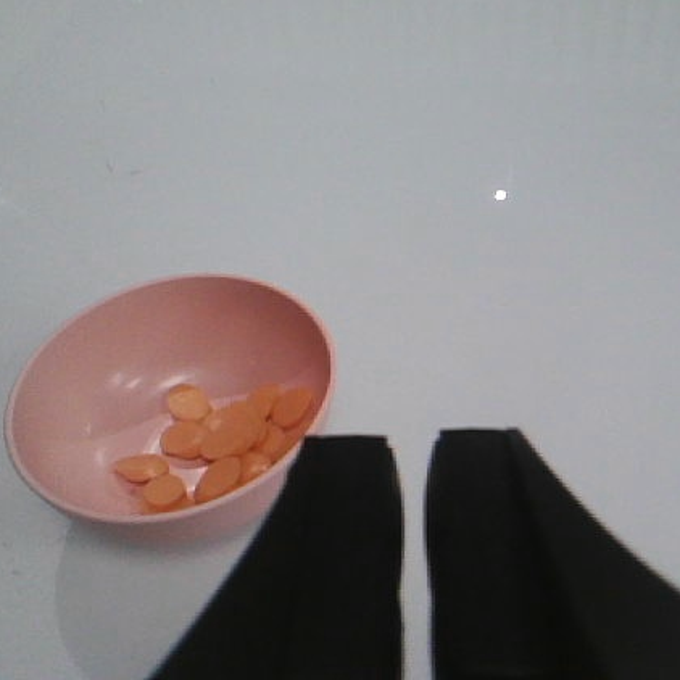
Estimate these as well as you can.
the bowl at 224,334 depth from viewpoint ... 40.0 cm.
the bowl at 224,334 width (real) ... 12.8 cm.
